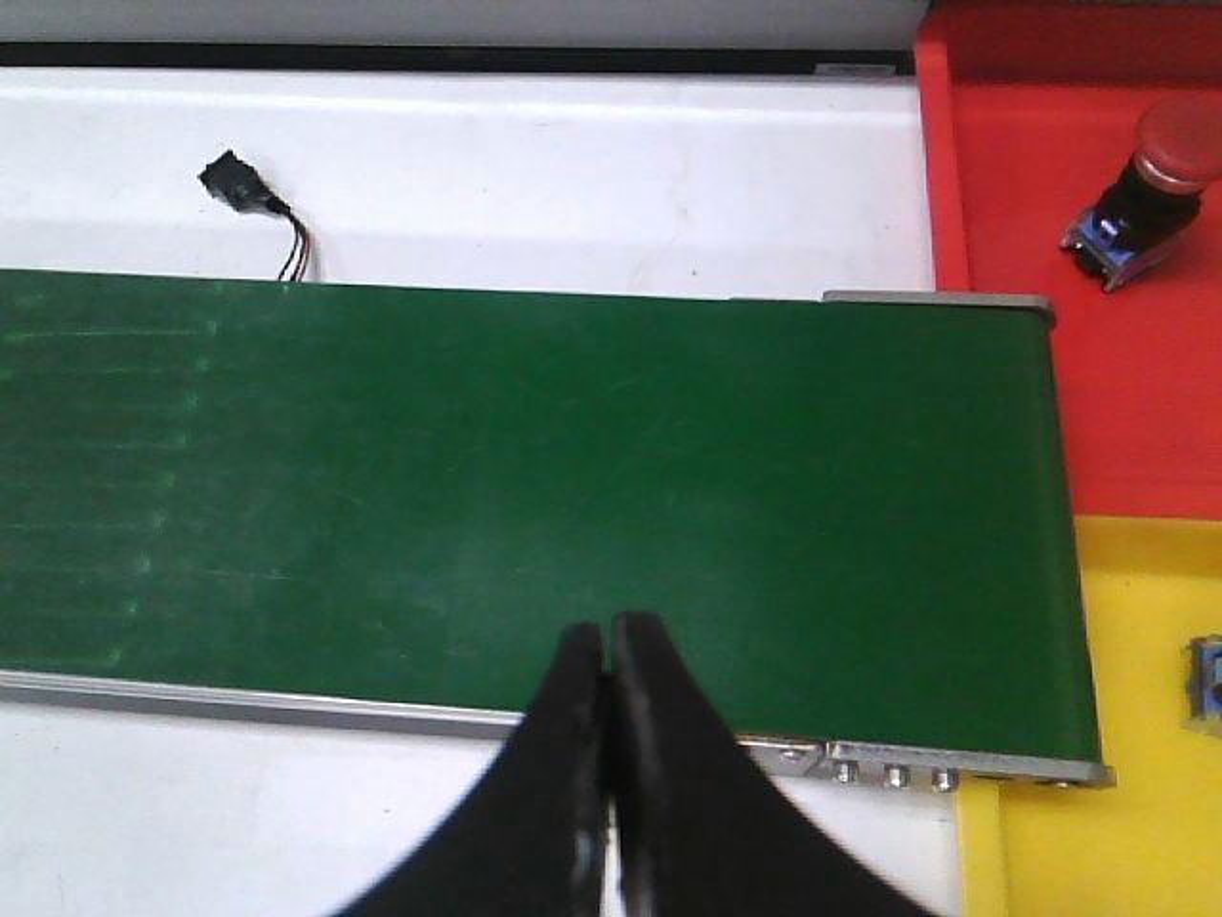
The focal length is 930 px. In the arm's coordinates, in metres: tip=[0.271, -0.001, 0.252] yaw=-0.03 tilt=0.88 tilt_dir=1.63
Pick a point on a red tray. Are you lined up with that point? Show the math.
Red tray: pixel (1037, 90)
Going straight down, the gripper lands at: (688, 842)
Offset right in the picture ≈ 0.182 m
Offset up in the picture ≈ 0.326 m
Picture right, in the arm's axes = (cos(yaw), sin(yaw)) = (cos(-0.03), sin(-0.03)) = (1.000, -0.030)
Picture up, in the arm's axes = (-sin(yaw), cos(yaw)) = (0.030, 1.000)
Move = offset right · picture right + offset up · picture up = 0.182 · (1.000, -0.030) + 0.326 · (0.030, 1.000) = (0.192, 0.321) m
Goal = tip + move = (0.271, -0.001) + (0.192, 0.321) = (0.463, 0.320) m
Distance to move = √(0.192² + 0.321²) = 0.374 m
Lined up (within 0.02 m)? 0.374 ≥ 0.02, so no
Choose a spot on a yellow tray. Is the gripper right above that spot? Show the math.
Yellow tray: pixel (1121, 851)
Going straight down, the gripper lands at: (688, 842)
Offset right in the picture ≈ 0.139 m
Offset up in the picture ≈ 0.000 m
Picture right, in the arm's axes = (cos(yaw), sin(yaw)) = (cos(-0.03), sin(-0.03)) = (1.000, -0.030)
Picture up, in the arm's axes = (-sin(yaw), cos(yaw)) = (0.030, 1.000)
Move = offset right · picture right + offset up · picture up = 0.139 · (1.000, -0.030) + 0.000 · (0.030, 1.000) = (0.139, -0.004) m
Goal = tip + move = (0.271, -0.001) + (0.139, -0.004) = (0.410, -0.005) m
Distance to move = √(0.139² + (-0.004)²) = 0.139 m
Lined up (within 0.02 m)? 0.139 ≥ 0.02, so no
